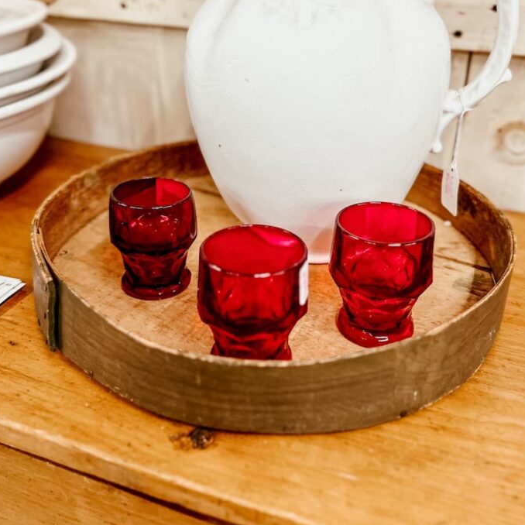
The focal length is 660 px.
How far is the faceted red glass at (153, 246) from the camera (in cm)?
58.3
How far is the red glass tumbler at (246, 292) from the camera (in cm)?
47.4
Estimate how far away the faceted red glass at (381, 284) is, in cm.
53.1
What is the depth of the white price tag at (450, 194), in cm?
65.0
